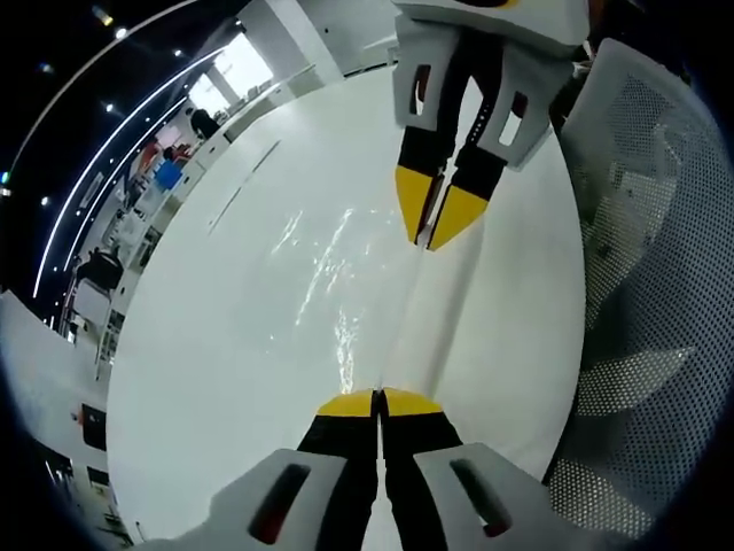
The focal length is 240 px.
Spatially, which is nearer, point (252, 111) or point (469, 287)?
point (469, 287)

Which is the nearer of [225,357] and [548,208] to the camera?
[548,208]

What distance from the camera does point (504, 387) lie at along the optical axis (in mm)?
129

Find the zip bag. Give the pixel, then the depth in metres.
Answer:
(344, 287), 0.217 metres

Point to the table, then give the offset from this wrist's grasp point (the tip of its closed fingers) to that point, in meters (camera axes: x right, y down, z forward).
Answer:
[207, 379], offset (-0.204, 0.078, 0.107)

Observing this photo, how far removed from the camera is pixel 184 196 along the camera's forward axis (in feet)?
5.300

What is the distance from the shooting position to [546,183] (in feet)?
0.606

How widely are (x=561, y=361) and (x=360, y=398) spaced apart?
0.438ft

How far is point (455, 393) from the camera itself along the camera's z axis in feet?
0.459

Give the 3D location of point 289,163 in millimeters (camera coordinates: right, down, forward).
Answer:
(-163, -221, 418)

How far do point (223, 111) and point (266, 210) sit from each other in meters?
5.581

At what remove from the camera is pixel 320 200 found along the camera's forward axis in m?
0.302

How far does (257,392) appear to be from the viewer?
0.197m

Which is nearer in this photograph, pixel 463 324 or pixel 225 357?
pixel 463 324

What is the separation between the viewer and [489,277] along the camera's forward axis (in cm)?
16.9

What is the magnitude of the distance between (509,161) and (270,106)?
3266 millimetres

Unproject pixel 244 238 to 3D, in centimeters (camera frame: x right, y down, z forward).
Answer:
(-20.0, -6.0, 34.0)

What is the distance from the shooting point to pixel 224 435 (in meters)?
0.184

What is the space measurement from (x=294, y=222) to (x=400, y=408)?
10.69 inches
